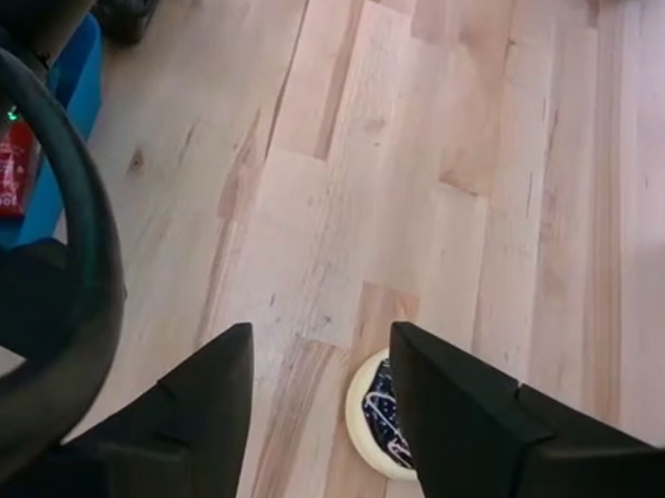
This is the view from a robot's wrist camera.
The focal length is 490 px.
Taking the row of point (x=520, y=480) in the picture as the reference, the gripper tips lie above it.
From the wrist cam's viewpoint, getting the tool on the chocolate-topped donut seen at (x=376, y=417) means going down.
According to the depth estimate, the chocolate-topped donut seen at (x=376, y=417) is 0.292m from the camera.
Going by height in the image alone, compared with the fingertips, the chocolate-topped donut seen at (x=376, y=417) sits lower.
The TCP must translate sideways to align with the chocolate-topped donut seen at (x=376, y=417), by 0.046m right.
